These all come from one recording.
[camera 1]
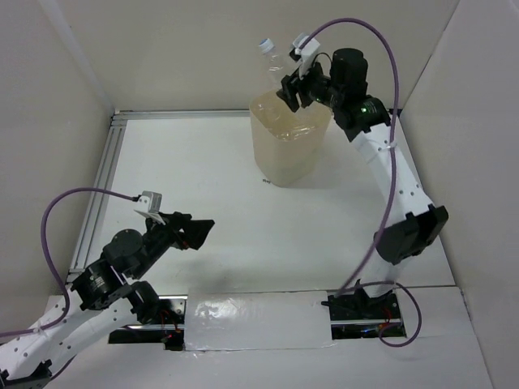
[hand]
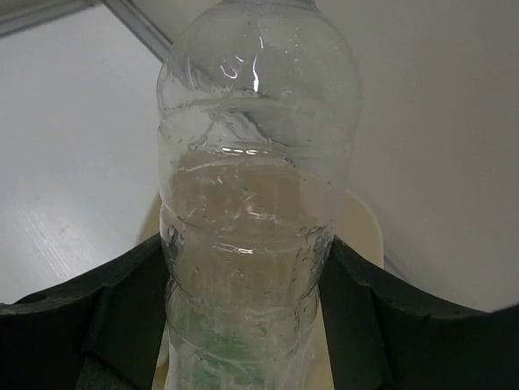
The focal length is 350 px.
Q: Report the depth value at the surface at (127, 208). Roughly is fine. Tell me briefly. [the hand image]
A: Roughly 21 inches.
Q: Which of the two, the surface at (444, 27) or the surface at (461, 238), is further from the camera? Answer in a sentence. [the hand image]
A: The surface at (461, 238) is further.
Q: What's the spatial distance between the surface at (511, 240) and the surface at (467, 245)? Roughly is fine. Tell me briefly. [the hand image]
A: Somewhere around 2 inches.
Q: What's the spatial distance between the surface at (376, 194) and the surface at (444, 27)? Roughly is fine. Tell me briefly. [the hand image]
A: roughly 10 inches
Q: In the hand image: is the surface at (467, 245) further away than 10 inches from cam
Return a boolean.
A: true
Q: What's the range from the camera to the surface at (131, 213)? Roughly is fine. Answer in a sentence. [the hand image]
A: The depth is 21 inches.
